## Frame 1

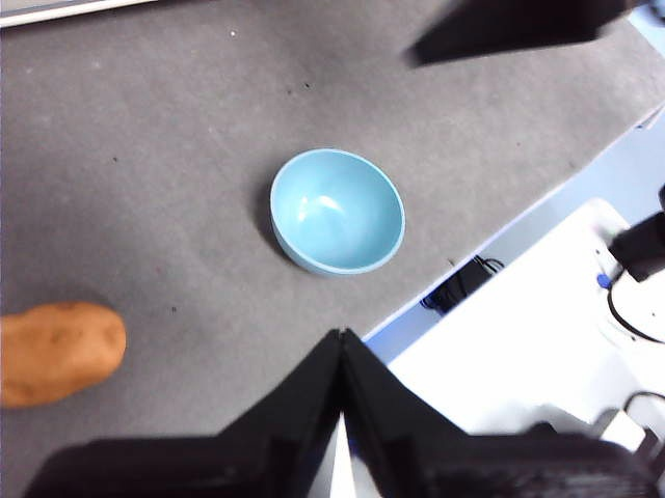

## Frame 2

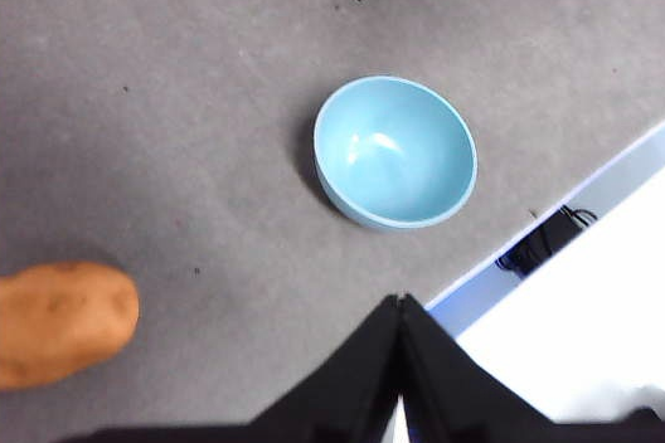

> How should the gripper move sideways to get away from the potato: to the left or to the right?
right
